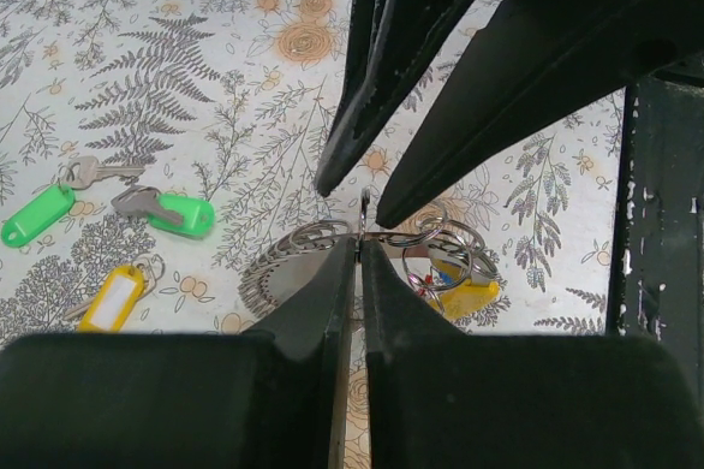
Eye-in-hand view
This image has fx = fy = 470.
- If you guide a person facing the camera toward the bare metal key @ column 85, row 170 by clock directions, with 12 straight ahead, is it closer to 9 o'clock or 3 o'clock?
- 3 o'clock
- Ranking the objects by how close they appear to the image's bottom edge, closest first, does the bare metal key @ column 85, row 170 rank above the yellow tag @ column 120, row 290?
- no
